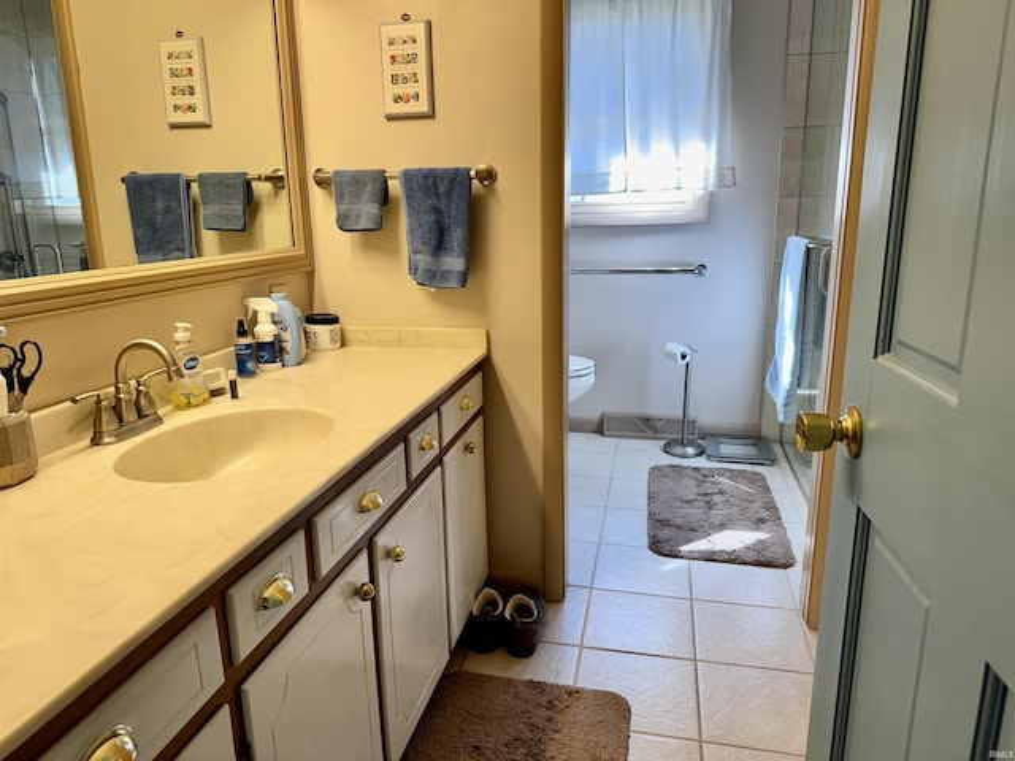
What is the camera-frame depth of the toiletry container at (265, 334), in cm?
174.9
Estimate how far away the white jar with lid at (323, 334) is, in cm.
197.9
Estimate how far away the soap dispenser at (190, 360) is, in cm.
144.7
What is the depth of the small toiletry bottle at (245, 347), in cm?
169.3
